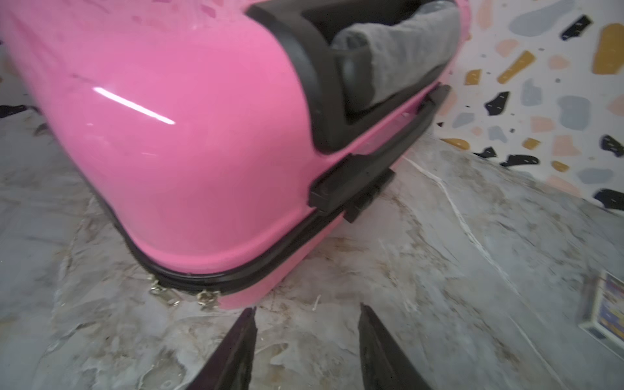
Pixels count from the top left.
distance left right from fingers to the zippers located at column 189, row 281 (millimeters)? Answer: left by 74 mm
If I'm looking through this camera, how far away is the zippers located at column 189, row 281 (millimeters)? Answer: 136 mm
